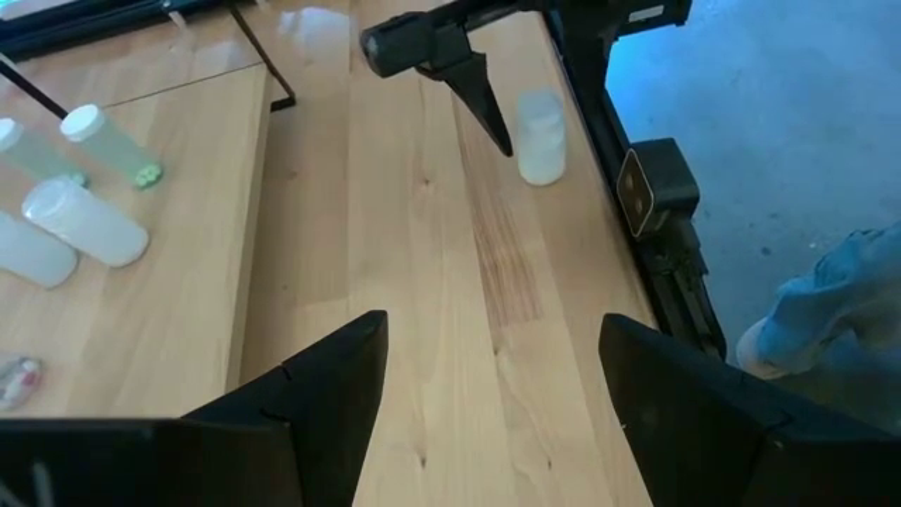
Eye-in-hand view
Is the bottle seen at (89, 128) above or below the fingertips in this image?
Above
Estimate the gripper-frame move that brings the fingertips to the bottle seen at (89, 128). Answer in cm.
Left by 25.8 cm, up by 3.3 cm, forward by 21.8 cm
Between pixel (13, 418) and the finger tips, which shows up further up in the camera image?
The finger tips
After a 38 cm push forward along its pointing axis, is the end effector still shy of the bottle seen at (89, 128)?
No
